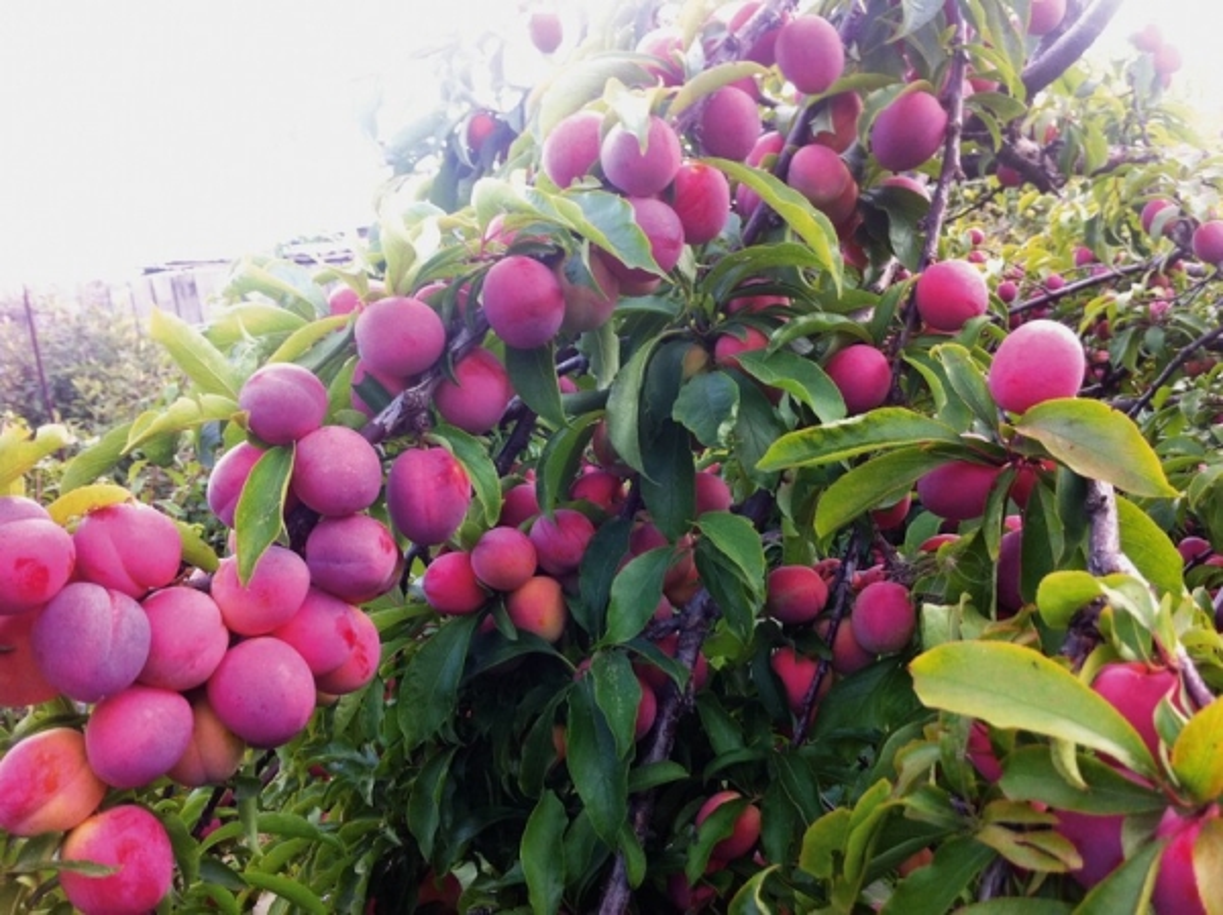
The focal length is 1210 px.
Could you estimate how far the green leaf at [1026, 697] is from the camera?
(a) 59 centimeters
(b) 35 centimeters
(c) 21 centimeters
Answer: b
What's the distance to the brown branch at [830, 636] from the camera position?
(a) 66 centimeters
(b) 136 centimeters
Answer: a
